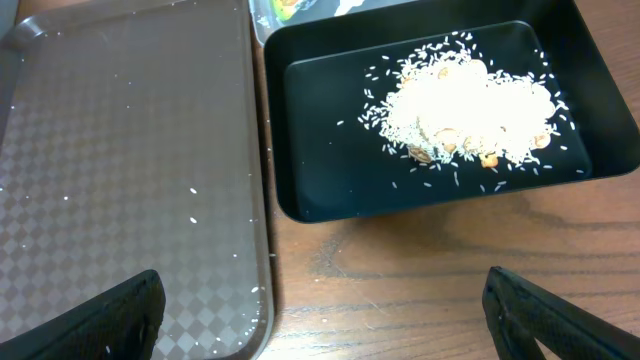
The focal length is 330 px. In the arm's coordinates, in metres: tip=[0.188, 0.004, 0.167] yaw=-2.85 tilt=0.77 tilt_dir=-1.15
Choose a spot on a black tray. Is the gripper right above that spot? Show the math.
Black tray: at (338, 175)
Going straight down, the gripper lands at: (345, 294)
Gap right in the picture ≈ -0.004 m
Gap up in the picture ≈ 0.101 m
Picture right, in the arm's axes = (cos(yaw), sin(yaw)) = (cos(-2.85), sin(-2.85)) = (-0.958, -0.287)
Picture up, in the arm's axes = (-sin(yaw), cos(yaw)) = (0.287, -0.958)
Move = gap right × picture right + gap up × picture up = -0.004 × (-0.958, -0.287) + 0.101 × (0.287, -0.958) = (0.033, -0.096) m
Target = tip + move = (0.188, 0.004) + (0.033, -0.096) = (0.221, -0.092) m
Distance to move = √(0.033² + (-0.096)²) = 0.102 m
Lined up (within 0.02 m)? 0.102 ≥ 0.02, so no
